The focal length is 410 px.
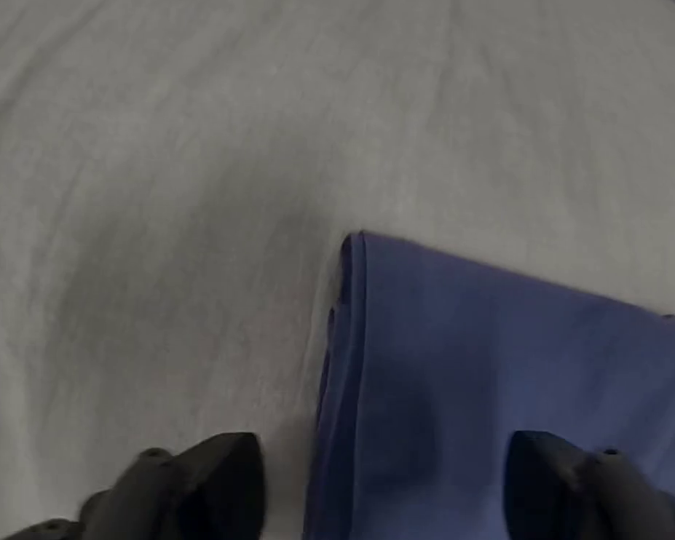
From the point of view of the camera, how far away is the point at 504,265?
15.6 cm

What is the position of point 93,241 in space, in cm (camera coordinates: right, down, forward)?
(-7.6, -0.8, 11.5)

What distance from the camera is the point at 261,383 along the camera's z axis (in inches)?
4.56

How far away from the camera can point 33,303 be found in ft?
0.339

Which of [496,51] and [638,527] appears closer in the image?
[638,527]

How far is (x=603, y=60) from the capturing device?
0.264 metres

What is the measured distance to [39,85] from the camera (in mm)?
125

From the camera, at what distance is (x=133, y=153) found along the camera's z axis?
0.129 m

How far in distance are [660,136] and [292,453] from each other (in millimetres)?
348

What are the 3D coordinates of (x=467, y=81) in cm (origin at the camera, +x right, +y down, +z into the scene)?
(6.5, -9.8, 19.0)

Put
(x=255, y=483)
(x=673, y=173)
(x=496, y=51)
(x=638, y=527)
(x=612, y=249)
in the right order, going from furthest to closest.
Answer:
1. (x=673, y=173)
2. (x=496, y=51)
3. (x=612, y=249)
4. (x=255, y=483)
5. (x=638, y=527)

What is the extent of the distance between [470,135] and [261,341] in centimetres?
13.1

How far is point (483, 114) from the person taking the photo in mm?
184

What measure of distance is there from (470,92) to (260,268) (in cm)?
14.0

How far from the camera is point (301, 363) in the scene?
12.1cm

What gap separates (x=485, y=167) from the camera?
172mm

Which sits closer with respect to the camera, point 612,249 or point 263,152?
point 263,152

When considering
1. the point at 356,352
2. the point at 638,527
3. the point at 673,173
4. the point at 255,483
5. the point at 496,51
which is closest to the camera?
the point at 638,527

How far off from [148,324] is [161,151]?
6.0 cm

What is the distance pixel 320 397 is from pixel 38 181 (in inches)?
4.59

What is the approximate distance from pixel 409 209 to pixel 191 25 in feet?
0.411

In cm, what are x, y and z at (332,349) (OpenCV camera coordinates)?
(-0.2, 2.4, 12.4)

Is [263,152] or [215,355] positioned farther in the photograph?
[263,152]
